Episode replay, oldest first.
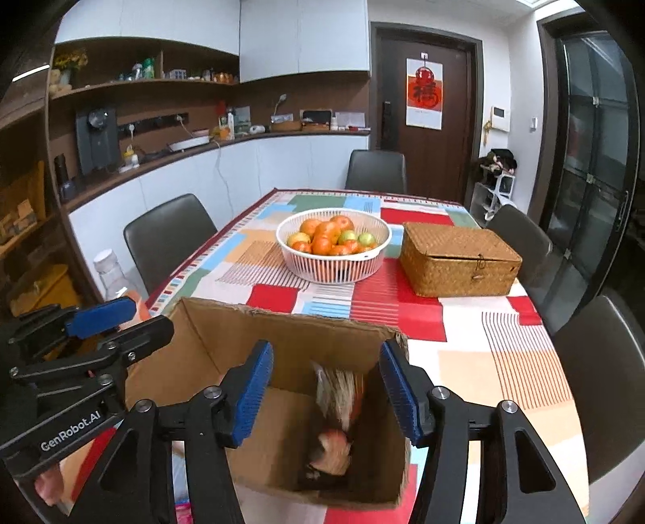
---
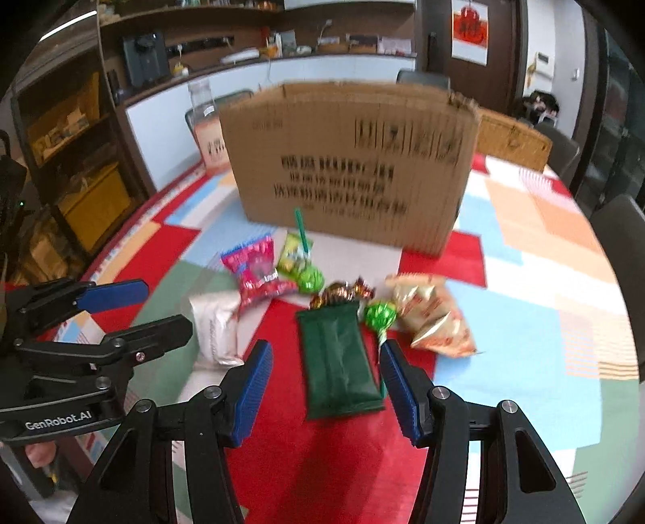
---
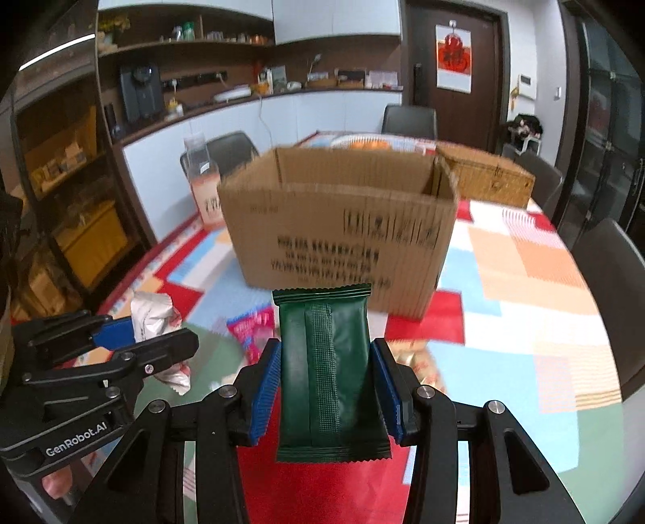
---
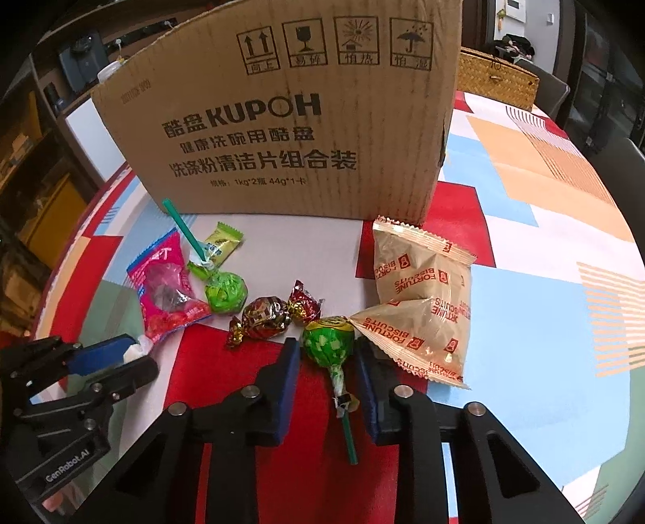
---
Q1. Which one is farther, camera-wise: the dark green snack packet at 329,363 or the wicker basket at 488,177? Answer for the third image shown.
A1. The wicker basket

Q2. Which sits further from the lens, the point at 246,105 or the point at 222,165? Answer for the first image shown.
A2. The point at 246,105

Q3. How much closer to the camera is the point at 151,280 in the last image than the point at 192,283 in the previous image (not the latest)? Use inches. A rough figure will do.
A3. 8 in

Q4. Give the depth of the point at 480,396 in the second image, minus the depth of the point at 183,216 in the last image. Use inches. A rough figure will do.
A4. -2 in

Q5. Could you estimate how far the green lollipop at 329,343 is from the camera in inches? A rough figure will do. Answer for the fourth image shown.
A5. 4 in

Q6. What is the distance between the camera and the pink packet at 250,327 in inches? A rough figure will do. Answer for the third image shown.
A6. 10 in

